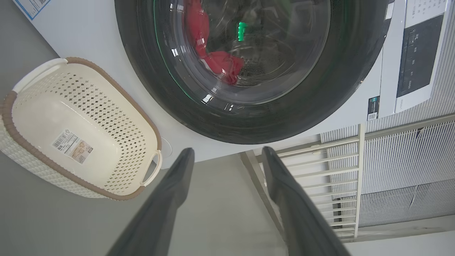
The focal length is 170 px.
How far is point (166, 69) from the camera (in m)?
0.361
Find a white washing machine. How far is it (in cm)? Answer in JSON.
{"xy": [249, 74], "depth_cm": 47.2}
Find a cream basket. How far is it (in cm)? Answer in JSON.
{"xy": [79, 135], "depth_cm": 41.5}
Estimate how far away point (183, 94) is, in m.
0.385
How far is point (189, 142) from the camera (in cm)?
51.9
